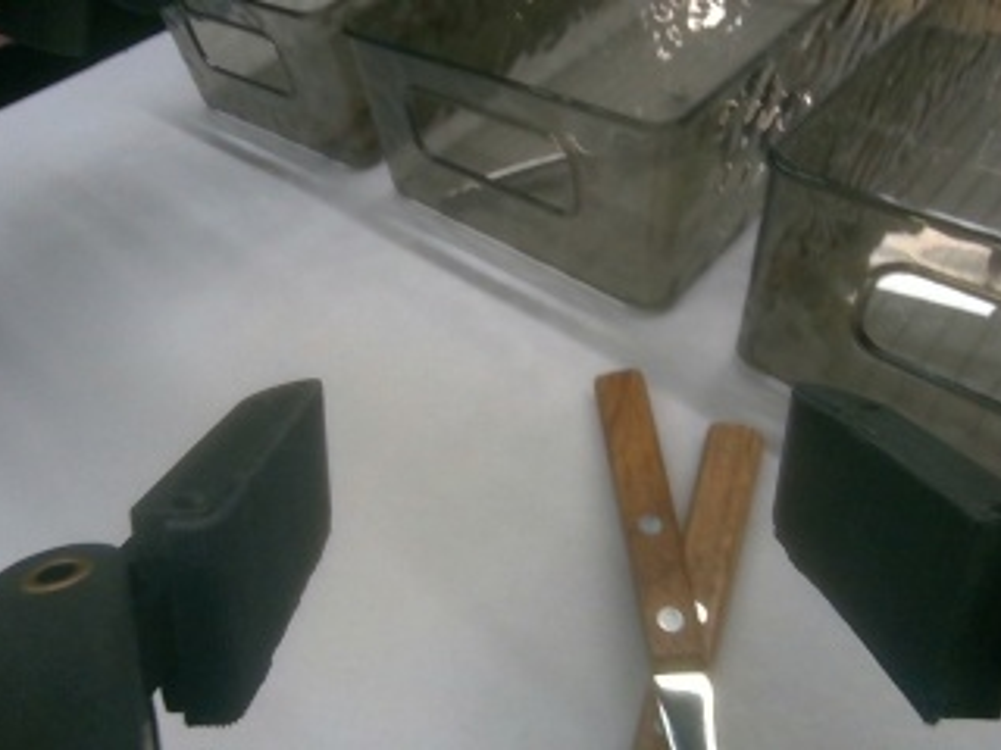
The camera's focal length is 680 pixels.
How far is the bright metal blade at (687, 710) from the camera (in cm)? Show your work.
Actual size ≈ 1.1 cm
Opposite edges: (660, 713), (710, 709)
Size in pixels = √((710 − 660)² + (713 − 709)²) = 50 px
Depth = focal length × actual size ÷ size in pixels = 680 × 1.1 ÷ 50 = 15.0 cm
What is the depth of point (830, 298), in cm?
18.3
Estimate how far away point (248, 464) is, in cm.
7.4
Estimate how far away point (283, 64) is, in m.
0.312
